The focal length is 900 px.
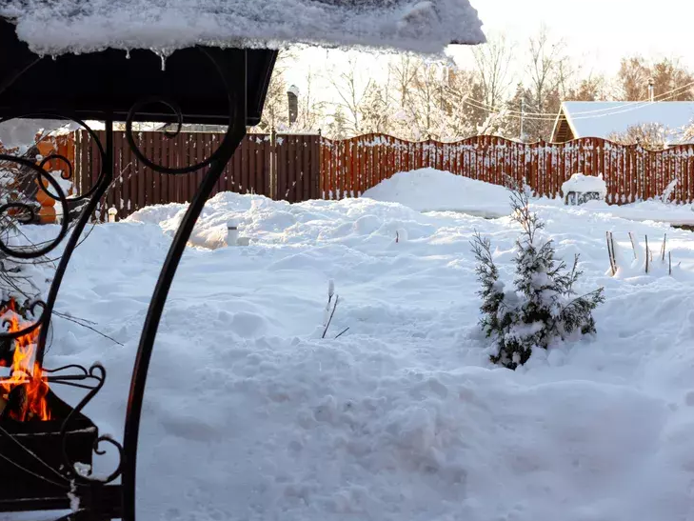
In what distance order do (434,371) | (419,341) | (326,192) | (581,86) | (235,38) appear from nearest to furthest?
(235,38), (434,371), (419,341), (326,192), (581,86)

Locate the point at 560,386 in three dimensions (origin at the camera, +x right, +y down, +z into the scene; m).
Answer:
(1.12, 0.66, 4.80)

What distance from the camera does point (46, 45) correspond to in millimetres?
2127

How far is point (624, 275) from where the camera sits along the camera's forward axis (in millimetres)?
7645

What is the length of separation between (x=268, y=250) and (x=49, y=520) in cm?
763

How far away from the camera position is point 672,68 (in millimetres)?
51606

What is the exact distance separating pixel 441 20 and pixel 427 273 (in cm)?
651

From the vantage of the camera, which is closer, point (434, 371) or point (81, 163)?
point (434, 371)

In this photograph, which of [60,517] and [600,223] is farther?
[600,223]

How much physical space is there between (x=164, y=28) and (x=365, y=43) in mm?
537

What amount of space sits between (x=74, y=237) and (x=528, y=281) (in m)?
3.12

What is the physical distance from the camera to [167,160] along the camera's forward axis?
1853 centimetres

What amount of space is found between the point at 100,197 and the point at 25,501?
4.40 feet

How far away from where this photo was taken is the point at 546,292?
18.5 ft

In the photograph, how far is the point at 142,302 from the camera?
7.12 m

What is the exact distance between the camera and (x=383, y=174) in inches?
898

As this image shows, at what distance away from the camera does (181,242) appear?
8.62ft

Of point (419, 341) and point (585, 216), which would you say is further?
point (585, 216)

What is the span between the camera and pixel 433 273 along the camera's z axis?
885cm

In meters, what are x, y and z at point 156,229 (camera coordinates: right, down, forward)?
(-2.47, -0.41, 11.52)

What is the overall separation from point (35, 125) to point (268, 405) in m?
1.87

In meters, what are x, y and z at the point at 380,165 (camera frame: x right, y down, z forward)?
(0.84, -2.41, 22.76)

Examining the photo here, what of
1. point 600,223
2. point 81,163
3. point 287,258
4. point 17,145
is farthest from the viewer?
point 81,163
